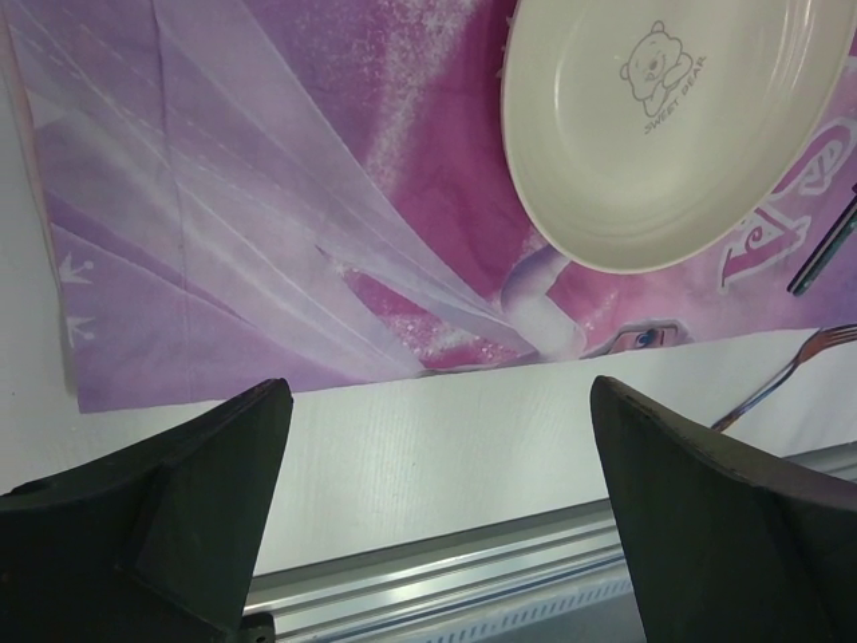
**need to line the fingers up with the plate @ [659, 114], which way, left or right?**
right

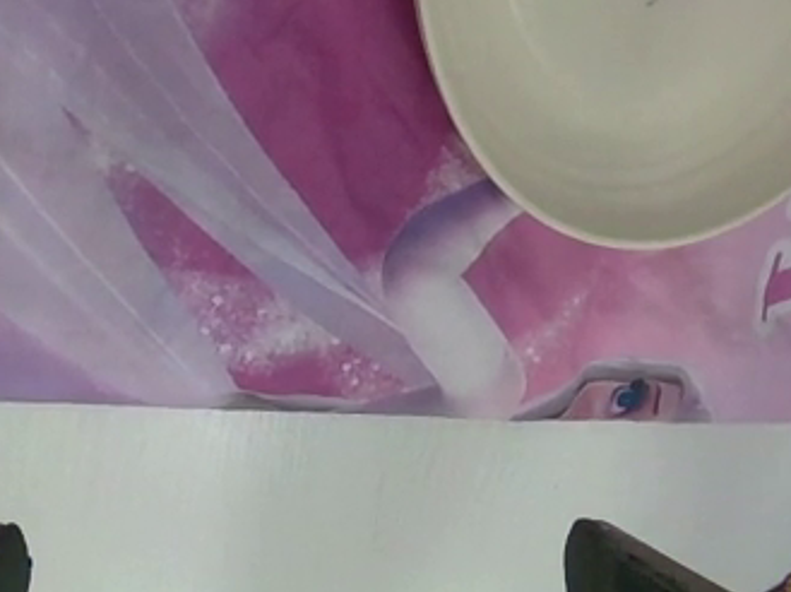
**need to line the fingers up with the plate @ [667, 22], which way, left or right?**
right

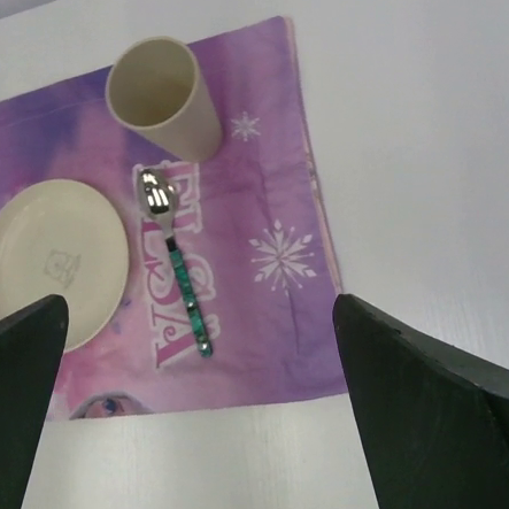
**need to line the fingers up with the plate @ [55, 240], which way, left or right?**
left

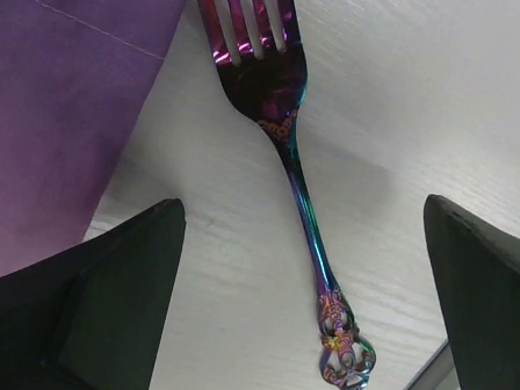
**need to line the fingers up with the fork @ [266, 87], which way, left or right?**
left

